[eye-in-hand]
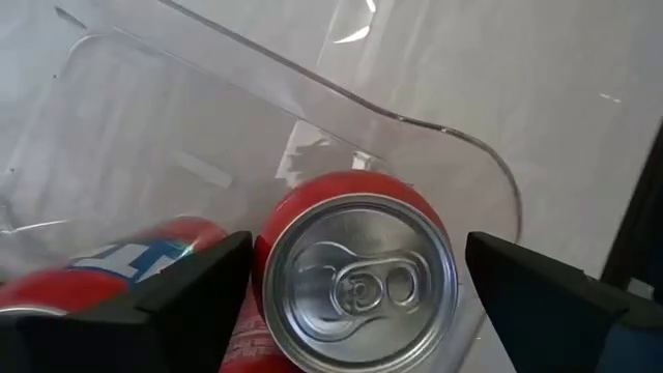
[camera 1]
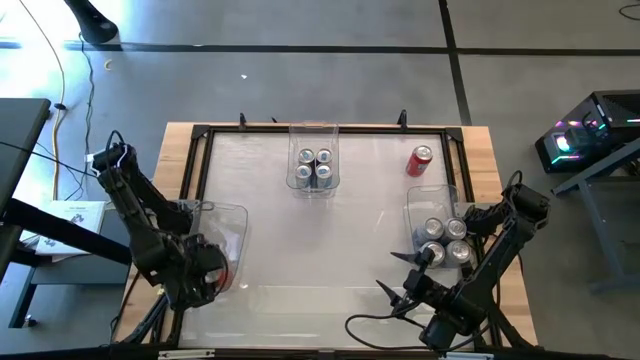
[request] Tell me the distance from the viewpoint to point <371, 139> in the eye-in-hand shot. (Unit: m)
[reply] 0.228 m
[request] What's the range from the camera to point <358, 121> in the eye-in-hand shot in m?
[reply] 0.226 m
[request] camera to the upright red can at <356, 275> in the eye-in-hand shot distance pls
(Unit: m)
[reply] 0.094 m
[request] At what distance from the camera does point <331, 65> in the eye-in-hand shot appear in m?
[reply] 0.221 m
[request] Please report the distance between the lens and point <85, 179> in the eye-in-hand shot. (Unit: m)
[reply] 0.218 m
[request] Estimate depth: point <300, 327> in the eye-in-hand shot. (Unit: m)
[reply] 0.093 m
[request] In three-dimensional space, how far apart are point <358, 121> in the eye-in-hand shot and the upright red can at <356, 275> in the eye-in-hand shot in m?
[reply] 0.149 m
